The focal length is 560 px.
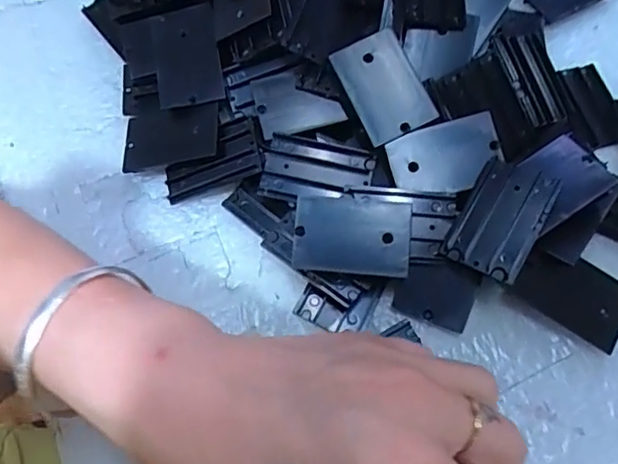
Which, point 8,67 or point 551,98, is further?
point 8,67

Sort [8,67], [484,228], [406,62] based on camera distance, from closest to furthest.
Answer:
[484,228] < [406,62] < [8,67]

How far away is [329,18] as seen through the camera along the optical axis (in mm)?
301

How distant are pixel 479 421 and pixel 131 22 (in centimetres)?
28.3

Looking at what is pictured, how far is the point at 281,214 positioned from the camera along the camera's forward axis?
0.961 ft

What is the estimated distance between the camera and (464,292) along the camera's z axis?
27.4 cm

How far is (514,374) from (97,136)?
256 mm

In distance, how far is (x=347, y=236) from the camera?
0.888 ft

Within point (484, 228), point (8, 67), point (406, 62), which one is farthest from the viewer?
point (8, 67)

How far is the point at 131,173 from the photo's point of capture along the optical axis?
0.312 meters

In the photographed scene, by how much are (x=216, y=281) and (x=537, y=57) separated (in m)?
0.214

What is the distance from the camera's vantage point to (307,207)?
277 mm

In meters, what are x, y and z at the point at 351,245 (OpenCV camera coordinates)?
(0.020, 0.007, 0.269)

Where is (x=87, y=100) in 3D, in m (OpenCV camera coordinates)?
(-0.129, -0.076, 0.329)

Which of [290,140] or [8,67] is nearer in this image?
[290,140]

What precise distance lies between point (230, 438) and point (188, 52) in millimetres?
226

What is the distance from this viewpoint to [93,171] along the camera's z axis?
311 millimetres

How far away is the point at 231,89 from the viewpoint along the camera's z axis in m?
0.312

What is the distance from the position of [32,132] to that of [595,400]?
1.075 ft

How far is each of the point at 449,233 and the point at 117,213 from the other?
0.575ft

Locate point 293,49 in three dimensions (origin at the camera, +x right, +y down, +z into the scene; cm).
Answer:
(-0.8, -9.6, 29.9)

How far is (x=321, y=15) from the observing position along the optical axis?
0.302 meters
